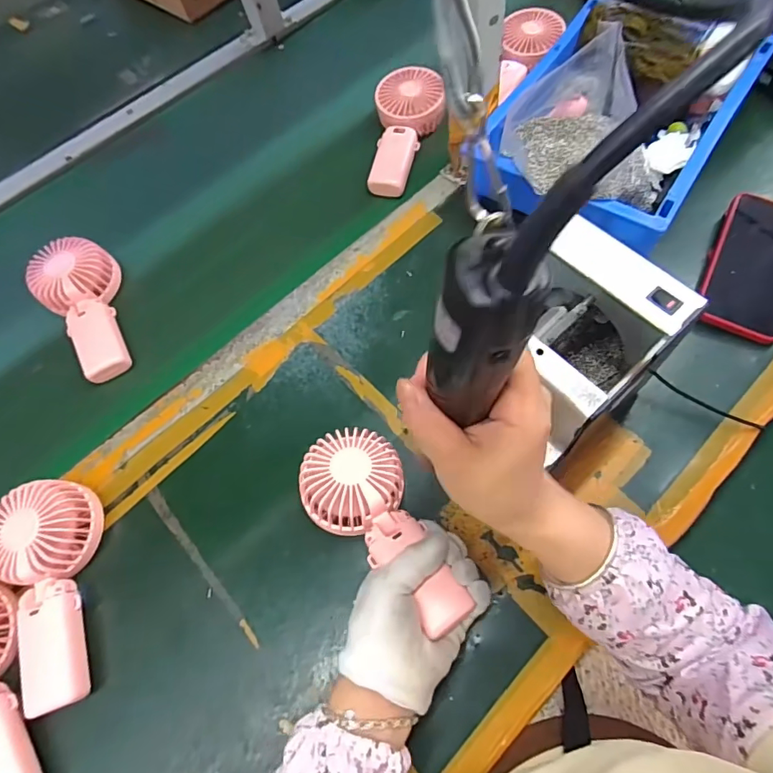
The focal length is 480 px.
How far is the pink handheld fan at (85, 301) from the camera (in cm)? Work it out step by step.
Opposite edges: (48, 242), (130, 369)
Actual span ≈ 16.9 cm
Span in the image = sqrt((130 - 48)^2 + (369 - 242)^2) = 151 px
Depth = focal length * actual span / span in the image = 480 * 16.9 / 151 = 53.7 cm
